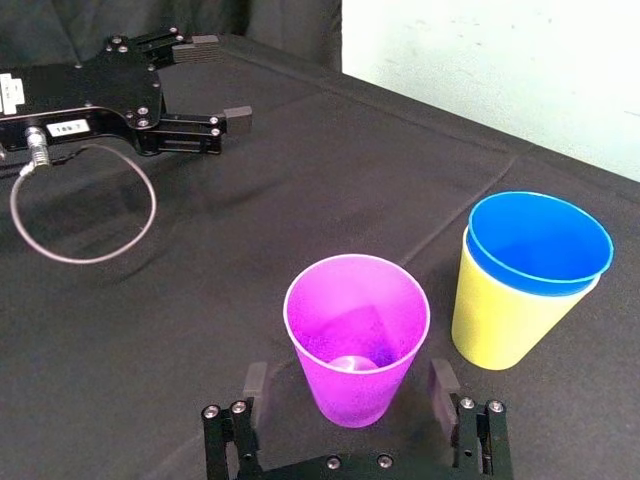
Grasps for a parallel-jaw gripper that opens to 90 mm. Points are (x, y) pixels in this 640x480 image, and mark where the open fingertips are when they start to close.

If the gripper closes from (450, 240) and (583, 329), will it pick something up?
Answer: Yes

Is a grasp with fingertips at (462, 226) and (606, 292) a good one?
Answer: Yes

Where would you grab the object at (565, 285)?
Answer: [[442, 240], [607, 309]]

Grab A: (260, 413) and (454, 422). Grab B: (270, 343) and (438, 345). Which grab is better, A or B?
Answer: B

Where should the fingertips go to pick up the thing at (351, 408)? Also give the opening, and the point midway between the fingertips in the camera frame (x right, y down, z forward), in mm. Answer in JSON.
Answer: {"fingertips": [[268, 336], [443, 350]], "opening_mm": 85, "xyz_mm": [15, 47, 192]}

